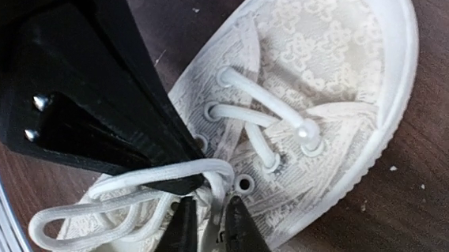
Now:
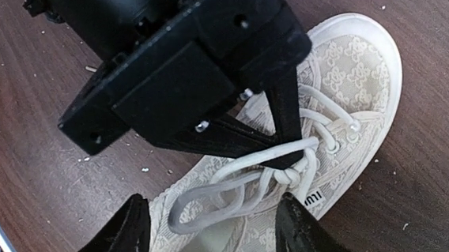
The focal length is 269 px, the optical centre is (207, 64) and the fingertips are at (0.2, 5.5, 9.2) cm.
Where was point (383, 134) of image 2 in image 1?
[379, 139]
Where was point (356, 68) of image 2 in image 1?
[329, 30]
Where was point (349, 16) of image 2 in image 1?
out of view
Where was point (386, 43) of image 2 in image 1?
out of view
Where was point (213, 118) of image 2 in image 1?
[51, 124]
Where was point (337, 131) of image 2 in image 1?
[283, 138]
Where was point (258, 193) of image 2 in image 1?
[151, 220]
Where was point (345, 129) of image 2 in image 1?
[293, 135]
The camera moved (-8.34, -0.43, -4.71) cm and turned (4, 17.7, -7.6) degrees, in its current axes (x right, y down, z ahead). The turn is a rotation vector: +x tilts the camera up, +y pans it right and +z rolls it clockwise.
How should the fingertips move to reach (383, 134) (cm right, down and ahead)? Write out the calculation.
In image 1: (379, 139)
Lens distortion: too large to triangulate
Depth by eye ≈ 14.4 cm
Right of the camera ≈ 11.5 cm
Down from the camera ≈ 4.6 cm
Offset = (right, down, depth) - fingertips = (11.5, 4.6, 14.4) - (0.2, 5.5, 9.2) = (11.3, -0.9, 5.2) cm
Would the fingertips close on that exact spot? no
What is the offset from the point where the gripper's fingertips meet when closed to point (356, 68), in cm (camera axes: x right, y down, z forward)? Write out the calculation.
In image 1: (329, 30)
Lens distortion: too large to triangulate
Depth by eye ≈ 16.4 cm
Right of the camera ≈ 10.2 cm
Down from the camera ≈ 0.3 cm
Offset = (right, down, depth) - fingertips = (10.2, 0.3, 16.4) - (0.2, 5.5, 9.2) = (10.0, -5.2, 7.2) cm
Would the fingertips close on that exact spot? no
